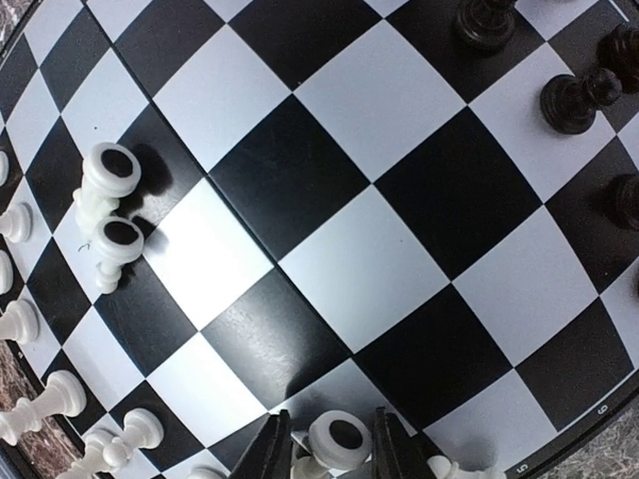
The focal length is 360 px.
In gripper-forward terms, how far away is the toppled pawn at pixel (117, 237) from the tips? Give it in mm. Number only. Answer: 20
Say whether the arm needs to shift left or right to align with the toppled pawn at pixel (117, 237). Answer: left
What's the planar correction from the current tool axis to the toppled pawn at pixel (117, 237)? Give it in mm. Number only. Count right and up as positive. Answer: [-60, 50]
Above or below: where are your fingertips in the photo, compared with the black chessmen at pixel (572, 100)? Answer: below
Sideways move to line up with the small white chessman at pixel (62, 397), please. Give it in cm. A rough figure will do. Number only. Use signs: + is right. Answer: -10
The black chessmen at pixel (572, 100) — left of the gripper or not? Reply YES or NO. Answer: NO
